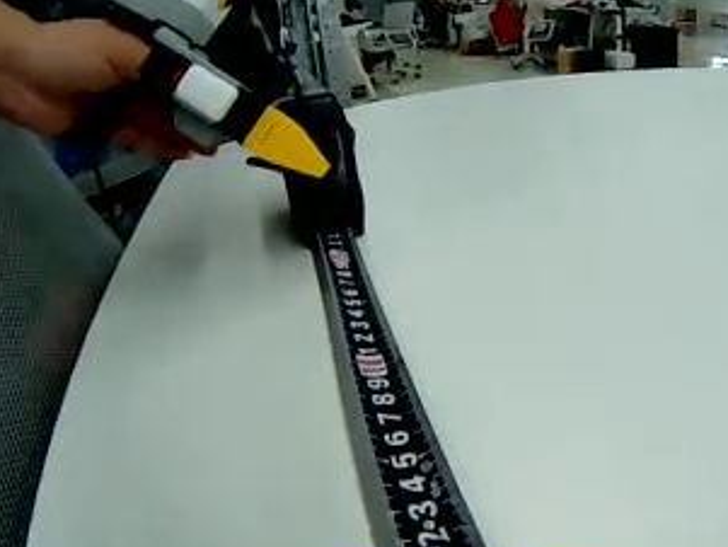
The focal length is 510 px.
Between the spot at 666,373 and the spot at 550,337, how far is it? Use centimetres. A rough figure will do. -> approximately 5 centimetres
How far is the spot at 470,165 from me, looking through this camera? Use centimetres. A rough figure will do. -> approximately 40 centimetres
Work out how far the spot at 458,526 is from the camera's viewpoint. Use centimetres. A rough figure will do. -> approximately 12 centimetres
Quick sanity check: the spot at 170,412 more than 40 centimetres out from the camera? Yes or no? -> no
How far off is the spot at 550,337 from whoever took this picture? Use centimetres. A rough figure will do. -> approximately 20 centimetres
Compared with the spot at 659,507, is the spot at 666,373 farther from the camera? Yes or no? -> yes
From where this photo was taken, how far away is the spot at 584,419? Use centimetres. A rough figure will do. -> approximately 16 centimetres
